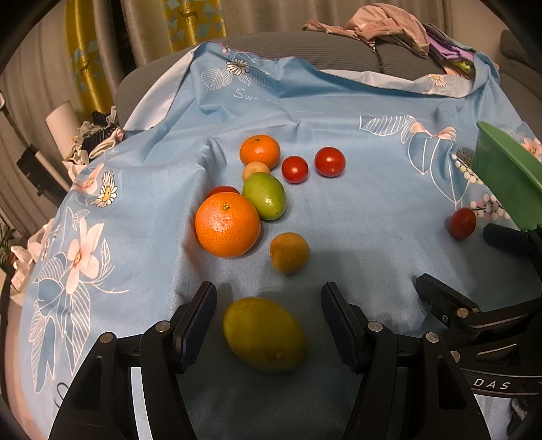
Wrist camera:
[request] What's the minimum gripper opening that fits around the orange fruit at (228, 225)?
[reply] 1.6 inches, roughly.
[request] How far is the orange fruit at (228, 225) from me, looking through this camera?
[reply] That's 4.9 inches.
